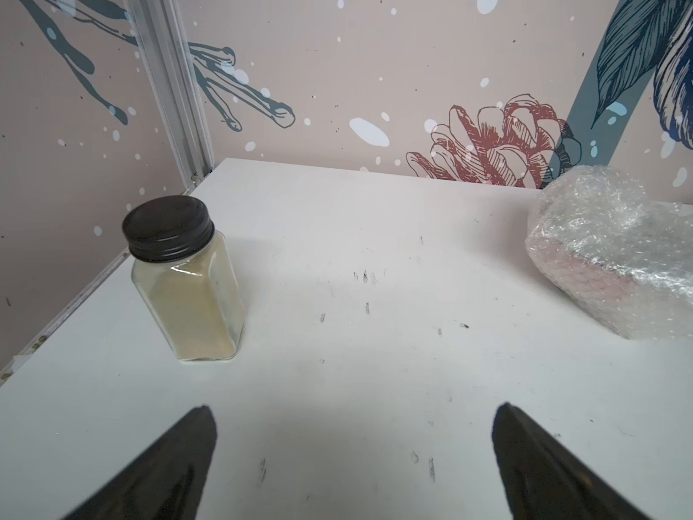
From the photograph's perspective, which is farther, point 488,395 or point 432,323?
point 432,323

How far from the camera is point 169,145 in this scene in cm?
42.5

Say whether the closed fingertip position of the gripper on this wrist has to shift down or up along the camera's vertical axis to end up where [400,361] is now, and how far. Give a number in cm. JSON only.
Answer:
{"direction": "down", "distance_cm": 2.3}

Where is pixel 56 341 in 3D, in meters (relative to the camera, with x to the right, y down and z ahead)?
(-0.217, 0.057, 0.224)

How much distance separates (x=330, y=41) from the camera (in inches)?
14.73

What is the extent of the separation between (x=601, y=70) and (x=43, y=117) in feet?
2.047

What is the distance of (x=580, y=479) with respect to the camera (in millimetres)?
64

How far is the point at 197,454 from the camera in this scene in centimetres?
8.7

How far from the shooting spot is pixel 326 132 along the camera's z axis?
0.439m

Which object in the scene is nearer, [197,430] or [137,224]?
[197,430]

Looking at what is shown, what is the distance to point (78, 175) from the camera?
303 millimetres

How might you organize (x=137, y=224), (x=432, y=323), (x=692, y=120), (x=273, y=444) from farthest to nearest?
1. (x=692, y=120)
2. (x=432, y=323)
3. (x=273, y=444)
4. (x=137, y=224)

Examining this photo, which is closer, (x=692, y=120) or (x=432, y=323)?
(x=432, y=323)

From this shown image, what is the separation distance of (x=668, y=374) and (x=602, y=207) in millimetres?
130

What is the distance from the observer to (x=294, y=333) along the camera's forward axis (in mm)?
236

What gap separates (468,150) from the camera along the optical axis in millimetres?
436

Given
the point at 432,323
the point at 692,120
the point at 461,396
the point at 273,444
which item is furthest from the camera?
the point at 692,120

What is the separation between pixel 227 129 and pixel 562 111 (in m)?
0.487

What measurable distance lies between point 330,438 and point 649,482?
0.628 ft

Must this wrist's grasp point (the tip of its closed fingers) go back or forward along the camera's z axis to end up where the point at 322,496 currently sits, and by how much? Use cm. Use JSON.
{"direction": "forward", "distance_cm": 6.6}

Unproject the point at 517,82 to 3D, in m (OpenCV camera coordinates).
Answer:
(0.230, -0.224, 0.381)

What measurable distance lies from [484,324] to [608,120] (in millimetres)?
376

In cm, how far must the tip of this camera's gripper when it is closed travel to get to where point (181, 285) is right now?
12.3

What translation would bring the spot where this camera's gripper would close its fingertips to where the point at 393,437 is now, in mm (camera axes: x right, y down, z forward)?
(27, 55, 88)

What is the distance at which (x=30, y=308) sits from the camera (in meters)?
0.272

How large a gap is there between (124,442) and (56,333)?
0.114m

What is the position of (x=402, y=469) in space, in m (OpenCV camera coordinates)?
(0.033, 0.115, 0.172)
